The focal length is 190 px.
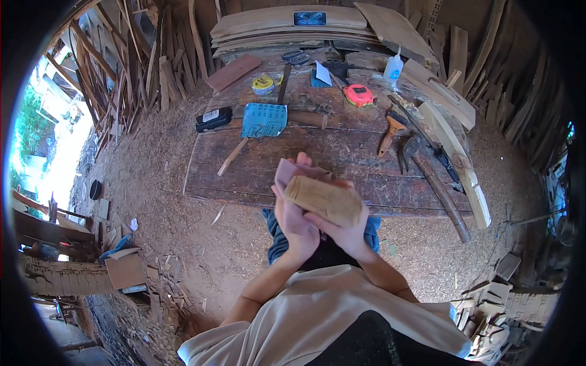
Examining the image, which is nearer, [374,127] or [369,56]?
[374,127]

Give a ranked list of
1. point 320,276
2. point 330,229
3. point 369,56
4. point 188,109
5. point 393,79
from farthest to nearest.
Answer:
point 188,109 > point 369,56 > point 393,79 > point 320,276 > point 330,229

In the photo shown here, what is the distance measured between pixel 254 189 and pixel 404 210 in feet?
1.098

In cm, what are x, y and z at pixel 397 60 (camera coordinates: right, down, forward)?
(29.7, -36.5, 39.2)

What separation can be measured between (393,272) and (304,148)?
0.341 metres

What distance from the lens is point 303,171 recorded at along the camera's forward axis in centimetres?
29.2

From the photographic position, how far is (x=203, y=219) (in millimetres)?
1258

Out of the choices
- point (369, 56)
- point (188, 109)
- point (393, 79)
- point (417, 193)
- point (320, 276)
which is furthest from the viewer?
point (188, 109)

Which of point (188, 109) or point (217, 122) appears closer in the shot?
point (217, 122)

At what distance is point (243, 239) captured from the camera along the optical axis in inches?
48.02

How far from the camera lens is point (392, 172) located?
386 mm

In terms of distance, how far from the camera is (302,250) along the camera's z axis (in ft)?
0.931

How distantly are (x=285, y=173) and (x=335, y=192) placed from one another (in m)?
0.088

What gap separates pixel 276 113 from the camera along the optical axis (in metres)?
0.411

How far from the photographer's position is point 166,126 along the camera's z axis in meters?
1.508

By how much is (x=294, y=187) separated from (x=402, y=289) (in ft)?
1.137

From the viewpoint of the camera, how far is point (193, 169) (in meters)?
0.412

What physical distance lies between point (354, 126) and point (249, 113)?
0.841 feet

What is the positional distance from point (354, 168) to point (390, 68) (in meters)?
0.345

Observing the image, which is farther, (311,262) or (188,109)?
(188,109)

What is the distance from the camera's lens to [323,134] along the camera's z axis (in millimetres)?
420

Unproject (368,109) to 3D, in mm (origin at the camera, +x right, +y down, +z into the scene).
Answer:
(190, -202, 438)

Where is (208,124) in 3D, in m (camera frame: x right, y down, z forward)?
(-0.228, -0.159, 0.430)
